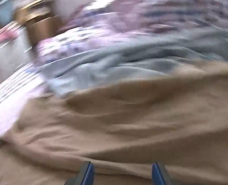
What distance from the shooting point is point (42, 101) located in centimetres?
36.3

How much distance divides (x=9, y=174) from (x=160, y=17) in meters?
0.690

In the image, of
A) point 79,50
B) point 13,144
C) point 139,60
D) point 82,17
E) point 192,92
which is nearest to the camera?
point 192,92

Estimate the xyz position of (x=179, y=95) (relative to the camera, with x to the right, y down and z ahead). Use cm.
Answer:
(9.6, 0.2, 22.4)

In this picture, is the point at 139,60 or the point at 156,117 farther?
the point at 139,60

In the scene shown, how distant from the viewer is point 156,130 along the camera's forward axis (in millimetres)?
207

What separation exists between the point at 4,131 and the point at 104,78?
0.287 metres

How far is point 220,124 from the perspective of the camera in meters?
0.170

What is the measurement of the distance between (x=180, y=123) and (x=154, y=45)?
13.58 inches

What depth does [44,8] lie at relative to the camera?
128.6 cm

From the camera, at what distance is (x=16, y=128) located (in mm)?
313

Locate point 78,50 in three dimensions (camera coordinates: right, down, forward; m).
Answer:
(-0.141, -0.172, 0.628)

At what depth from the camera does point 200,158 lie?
151mm

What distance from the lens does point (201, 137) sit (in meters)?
0.169

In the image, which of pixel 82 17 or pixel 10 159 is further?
pixel 82 17

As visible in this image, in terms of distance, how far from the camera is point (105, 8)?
29.86 inches

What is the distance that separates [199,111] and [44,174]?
238 mm

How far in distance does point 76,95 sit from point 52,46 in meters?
0.504

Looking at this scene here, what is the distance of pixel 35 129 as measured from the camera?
0.985ft

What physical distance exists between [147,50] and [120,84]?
257 mm

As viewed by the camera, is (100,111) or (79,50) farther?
(79,50)

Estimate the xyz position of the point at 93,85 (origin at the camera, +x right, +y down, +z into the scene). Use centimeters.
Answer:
(-4.6, -1.6, 37.4)

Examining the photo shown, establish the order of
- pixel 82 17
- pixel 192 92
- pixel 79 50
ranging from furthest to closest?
pixel 82 17
pixel 79 50
pixel 192 92
